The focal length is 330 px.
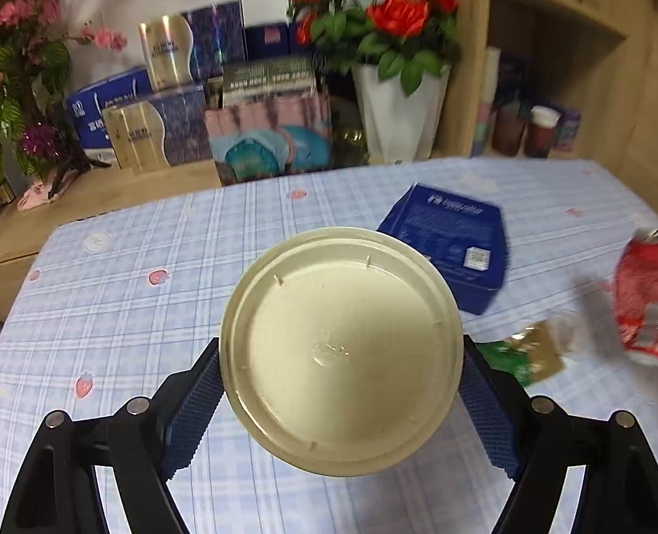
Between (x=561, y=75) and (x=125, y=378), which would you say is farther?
(x=561, y=75)

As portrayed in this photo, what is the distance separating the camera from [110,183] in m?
0.615

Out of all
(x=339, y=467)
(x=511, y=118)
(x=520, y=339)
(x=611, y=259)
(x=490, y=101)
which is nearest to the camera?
(x=339, y=467)

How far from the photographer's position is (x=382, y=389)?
0.382 feet

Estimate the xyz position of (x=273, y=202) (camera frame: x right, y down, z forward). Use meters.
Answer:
(-0.080, -0.092, 0.452)

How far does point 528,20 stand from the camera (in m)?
0.585

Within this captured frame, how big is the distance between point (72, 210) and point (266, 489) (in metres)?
0.703

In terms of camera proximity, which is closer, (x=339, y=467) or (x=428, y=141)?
(x=339, y=467)

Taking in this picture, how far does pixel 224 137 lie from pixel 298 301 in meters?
0.423

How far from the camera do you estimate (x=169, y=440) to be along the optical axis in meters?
0.067

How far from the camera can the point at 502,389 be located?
8.2cm

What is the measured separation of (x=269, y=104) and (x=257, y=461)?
1.482 ft

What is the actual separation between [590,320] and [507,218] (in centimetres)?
19.0

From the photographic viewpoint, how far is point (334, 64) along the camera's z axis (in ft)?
1.493

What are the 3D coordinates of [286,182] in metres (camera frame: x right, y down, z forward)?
(-0.067, -0.131, 0.490)

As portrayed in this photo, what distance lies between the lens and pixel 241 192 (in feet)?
1.570

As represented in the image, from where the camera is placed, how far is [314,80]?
0.529m

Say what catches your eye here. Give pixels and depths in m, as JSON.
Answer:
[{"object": "blue checked tablecloth", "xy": [130, 302], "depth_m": 0.327}, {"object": "round cream lid", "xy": [341, 350], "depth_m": 0.125}]
